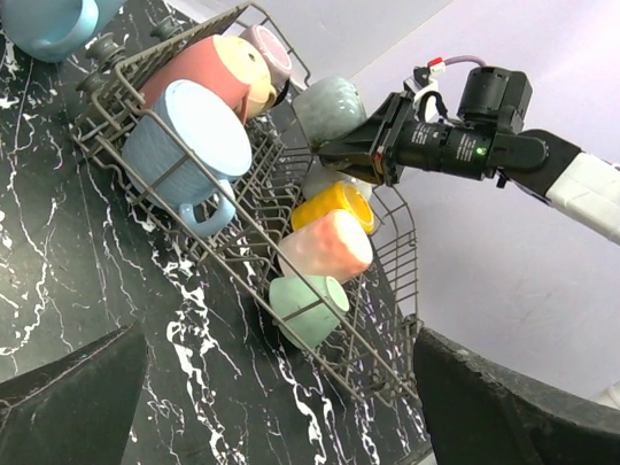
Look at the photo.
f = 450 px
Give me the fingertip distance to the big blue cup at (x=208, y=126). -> 30.5 cm
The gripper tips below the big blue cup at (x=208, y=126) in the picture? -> yes
